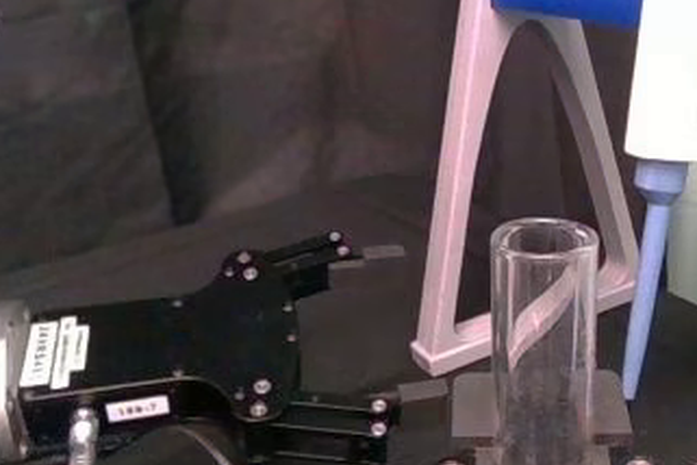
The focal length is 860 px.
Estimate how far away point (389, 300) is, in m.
0.58
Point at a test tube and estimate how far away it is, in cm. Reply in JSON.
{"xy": [524, 353], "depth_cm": 13.7}
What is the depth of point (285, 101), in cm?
79.3
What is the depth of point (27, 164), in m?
0.68
